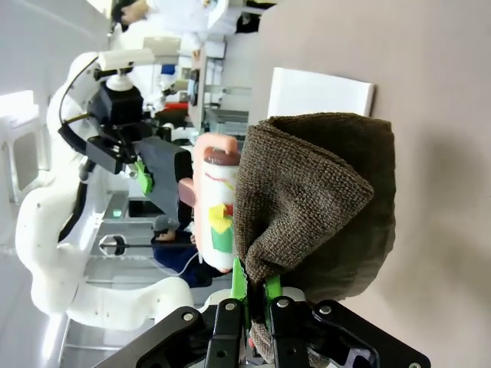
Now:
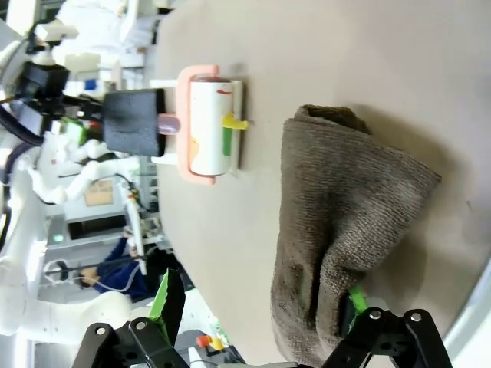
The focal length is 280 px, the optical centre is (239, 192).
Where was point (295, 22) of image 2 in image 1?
[433, 31]
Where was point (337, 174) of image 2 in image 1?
moved
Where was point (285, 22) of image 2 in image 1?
[420, 29]
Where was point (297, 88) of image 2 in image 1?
[432, 99]
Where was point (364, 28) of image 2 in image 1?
out of view
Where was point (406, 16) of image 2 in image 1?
out of view
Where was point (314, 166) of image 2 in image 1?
moved
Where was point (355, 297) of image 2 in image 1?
on the gripper
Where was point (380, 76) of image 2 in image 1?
out of view
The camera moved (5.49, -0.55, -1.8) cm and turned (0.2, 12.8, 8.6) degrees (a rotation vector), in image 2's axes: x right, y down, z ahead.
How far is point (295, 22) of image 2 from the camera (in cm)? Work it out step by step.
In image 1: (433, 31)
Lens distortion: too large to triangulate
Estimated depth ≈ 22.6 cm
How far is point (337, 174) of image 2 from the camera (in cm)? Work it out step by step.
In image 1: it moved, so can't triangulate
Estimated depth ≈ 12.0 cm
